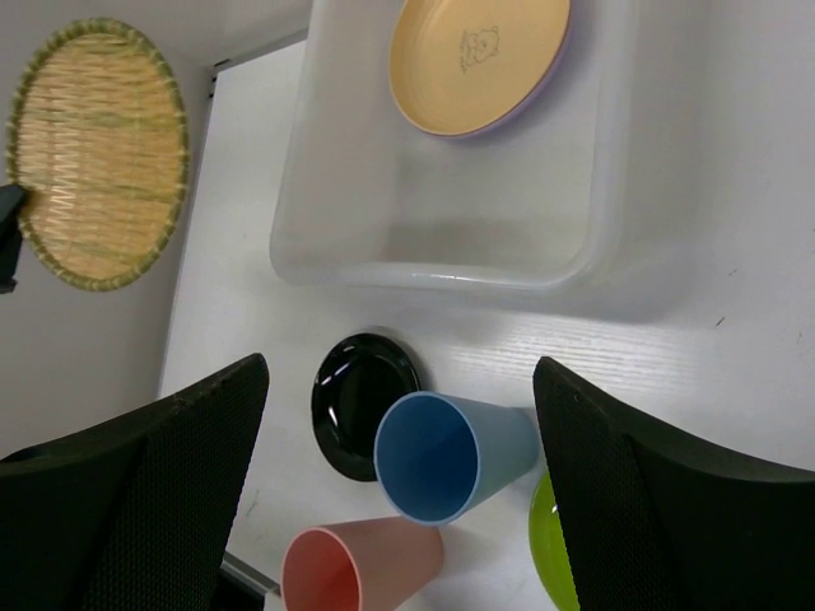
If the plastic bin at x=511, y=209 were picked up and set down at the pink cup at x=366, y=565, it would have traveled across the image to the left.
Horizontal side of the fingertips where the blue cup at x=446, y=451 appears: right
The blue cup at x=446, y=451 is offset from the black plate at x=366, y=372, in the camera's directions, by 3 inches right, 2 inches down and 5 inches back.
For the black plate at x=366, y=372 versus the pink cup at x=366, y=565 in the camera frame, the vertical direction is up.
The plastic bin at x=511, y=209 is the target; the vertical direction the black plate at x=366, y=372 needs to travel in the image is up.
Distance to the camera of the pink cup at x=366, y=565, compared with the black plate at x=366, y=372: closer.
